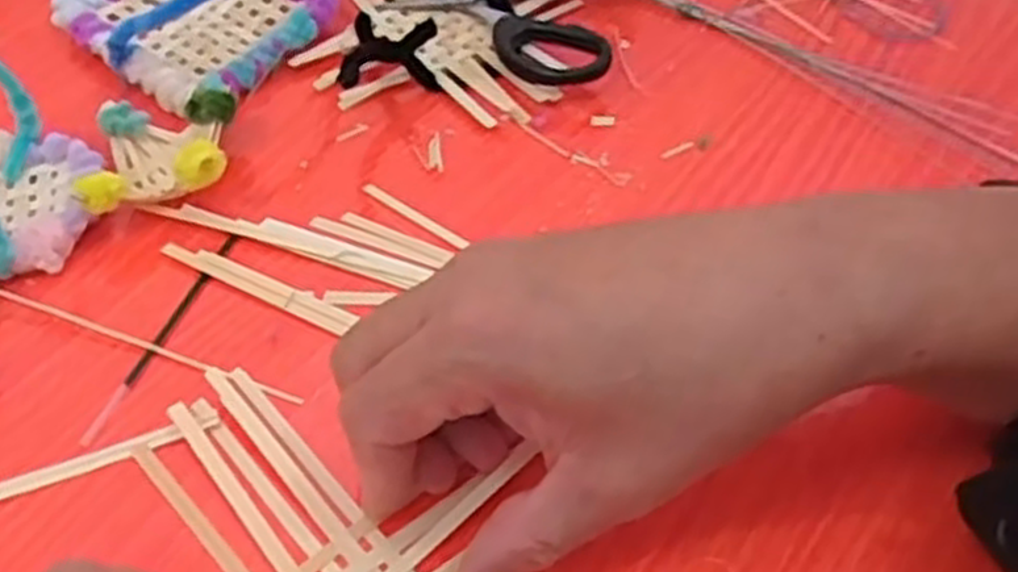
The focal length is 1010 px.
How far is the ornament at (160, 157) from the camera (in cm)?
37.8
